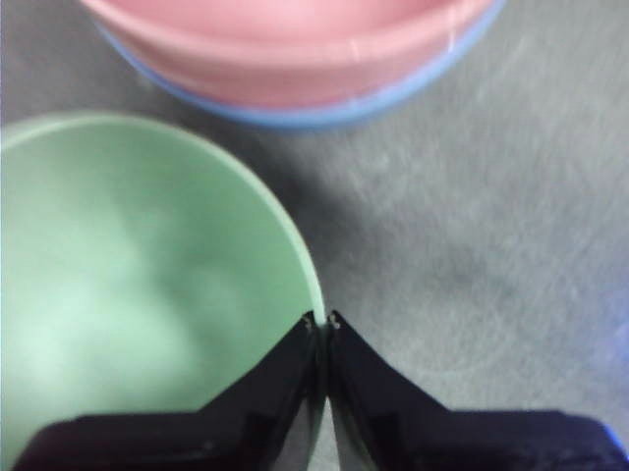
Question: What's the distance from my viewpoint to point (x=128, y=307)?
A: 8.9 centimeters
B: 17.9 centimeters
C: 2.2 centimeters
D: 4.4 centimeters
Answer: B

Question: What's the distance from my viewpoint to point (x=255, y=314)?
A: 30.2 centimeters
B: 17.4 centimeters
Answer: B

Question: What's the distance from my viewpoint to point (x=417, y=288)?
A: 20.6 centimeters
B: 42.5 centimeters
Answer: A

